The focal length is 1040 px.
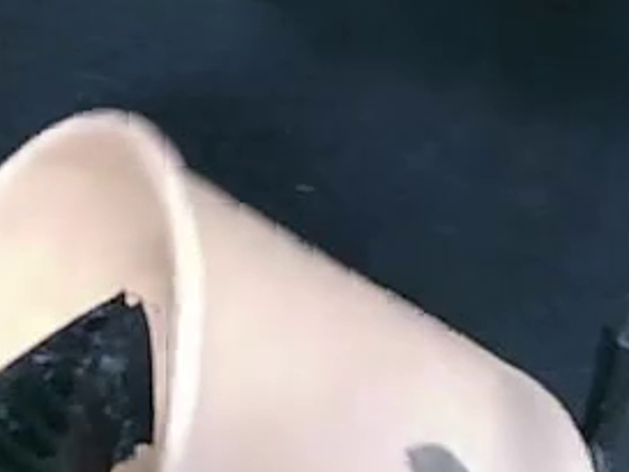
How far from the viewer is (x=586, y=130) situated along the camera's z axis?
0.680 ft

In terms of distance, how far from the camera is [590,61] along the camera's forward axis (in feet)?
0.67

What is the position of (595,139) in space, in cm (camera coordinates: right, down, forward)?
(5.4, -1.9, 20.9)

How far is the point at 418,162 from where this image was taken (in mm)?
193

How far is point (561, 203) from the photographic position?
21.0cm

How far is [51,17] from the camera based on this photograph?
0.519 ft

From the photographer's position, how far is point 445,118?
0.635ft

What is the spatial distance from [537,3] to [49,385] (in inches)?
4.82

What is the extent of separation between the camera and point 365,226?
19.2 cm

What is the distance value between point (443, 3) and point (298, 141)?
36 mm

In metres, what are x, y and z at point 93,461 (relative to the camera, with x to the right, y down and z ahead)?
(-0.023, 0.024, 0.111)

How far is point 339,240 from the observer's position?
7.49 inches

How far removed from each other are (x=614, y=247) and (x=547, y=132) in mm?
31

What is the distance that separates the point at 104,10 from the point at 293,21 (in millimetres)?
33

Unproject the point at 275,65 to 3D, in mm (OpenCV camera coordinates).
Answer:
(-7, -29, 176)

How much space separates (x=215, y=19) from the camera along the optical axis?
169 mm
